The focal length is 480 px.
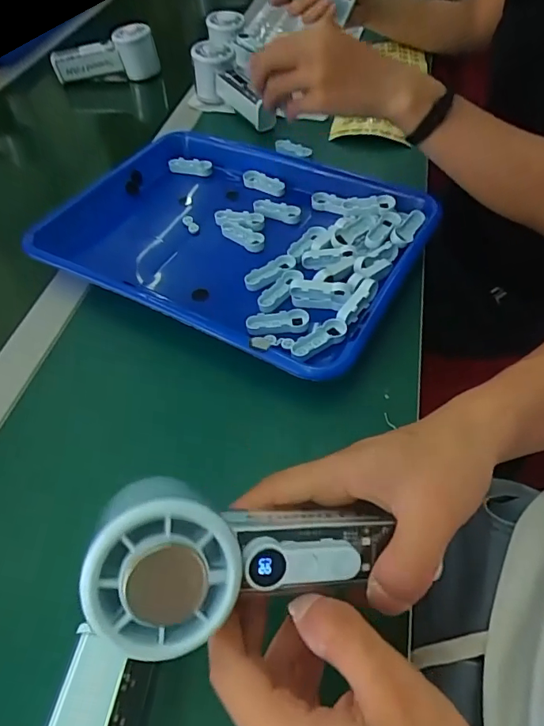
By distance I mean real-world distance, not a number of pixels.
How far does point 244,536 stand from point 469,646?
20.8 centimetres

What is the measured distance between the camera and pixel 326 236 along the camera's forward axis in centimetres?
43.9

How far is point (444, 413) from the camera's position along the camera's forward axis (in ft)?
0.80

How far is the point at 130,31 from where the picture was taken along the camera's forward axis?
60.5 cm

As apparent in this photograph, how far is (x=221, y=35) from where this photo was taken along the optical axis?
0.60 meters

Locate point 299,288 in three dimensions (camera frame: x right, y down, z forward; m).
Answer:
(0.022, -0.061, 0.390)

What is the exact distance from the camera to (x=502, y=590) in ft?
1.07

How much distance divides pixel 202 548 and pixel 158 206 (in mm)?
392

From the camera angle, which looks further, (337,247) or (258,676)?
(337,247)

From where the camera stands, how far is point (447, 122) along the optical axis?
397 millimetres

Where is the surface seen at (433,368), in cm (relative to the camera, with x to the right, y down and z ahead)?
(24.8, 0.9, 73.8)

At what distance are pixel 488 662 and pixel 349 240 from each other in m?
0.33

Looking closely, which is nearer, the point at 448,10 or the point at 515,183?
the point at 515,183

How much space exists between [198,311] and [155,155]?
0.22 m

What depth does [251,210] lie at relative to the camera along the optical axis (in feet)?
1.54

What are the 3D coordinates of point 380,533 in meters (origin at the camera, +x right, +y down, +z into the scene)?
(0.049, 0.077, 0.218)

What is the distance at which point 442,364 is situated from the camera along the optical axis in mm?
734

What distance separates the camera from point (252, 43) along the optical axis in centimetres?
60.5

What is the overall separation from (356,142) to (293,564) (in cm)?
50.0

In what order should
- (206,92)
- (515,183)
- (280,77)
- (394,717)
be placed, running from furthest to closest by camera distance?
(206,92), (515,183), (280,77), (394,717)

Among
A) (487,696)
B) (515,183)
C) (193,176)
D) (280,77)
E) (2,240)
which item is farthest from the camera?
(2,240)

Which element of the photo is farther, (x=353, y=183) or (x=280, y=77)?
(x=353, y=183)

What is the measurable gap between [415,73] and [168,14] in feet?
2.78
